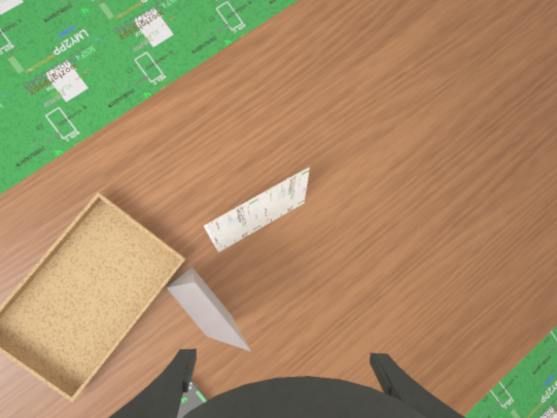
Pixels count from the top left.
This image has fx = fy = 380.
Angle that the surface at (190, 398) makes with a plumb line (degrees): 90
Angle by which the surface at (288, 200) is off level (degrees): 65
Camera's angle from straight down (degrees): 14
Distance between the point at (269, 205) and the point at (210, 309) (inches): 6
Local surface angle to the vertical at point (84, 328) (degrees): 90
